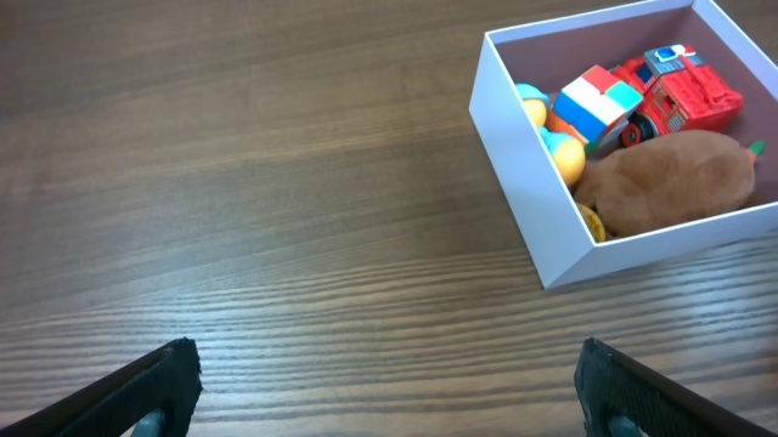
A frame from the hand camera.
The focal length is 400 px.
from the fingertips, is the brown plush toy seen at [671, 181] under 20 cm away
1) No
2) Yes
1) No
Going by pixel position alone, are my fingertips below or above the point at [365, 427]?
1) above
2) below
1) above
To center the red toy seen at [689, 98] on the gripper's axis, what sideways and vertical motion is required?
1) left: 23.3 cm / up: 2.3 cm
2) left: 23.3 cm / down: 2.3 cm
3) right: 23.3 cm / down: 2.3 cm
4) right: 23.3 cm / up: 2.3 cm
4) right: 23.3 cm / up: 2.3 cm
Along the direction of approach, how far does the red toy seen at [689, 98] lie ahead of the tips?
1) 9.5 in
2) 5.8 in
1) 9.5 in
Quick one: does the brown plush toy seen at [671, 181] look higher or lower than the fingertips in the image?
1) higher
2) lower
1) higher
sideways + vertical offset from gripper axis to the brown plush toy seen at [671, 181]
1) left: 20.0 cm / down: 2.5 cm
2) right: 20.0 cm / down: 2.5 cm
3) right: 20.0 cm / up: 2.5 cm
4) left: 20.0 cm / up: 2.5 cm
2) right: 20.0 cm / down: 2.5 cm
